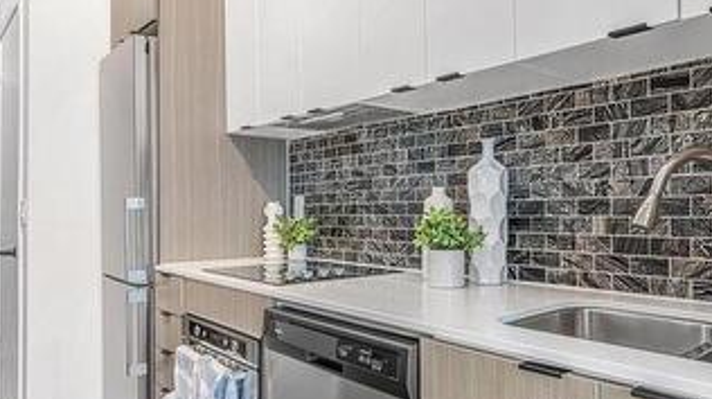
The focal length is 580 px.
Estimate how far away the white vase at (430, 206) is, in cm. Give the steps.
Opposite edges: (447, 194), (422, 274)
Real size ≈ 27.2 cm
Size in the image = sqrt((447 - 422)^2 + (274 - 194)^2) = 84 px
Distance from the camera = focal length * real size / size in the image = 580 * 27.2 / 84 = 187.8 cm
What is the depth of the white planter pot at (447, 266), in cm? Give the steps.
Opposite edges: (423, 269), (466, 269)
Real size ≈ 12.7 cm
Size in the image = 466 - 423 = 43 px
Distance from the camera = focal length * real size / size in the image = 580 * 12.7 / 43 = 171.3 cm
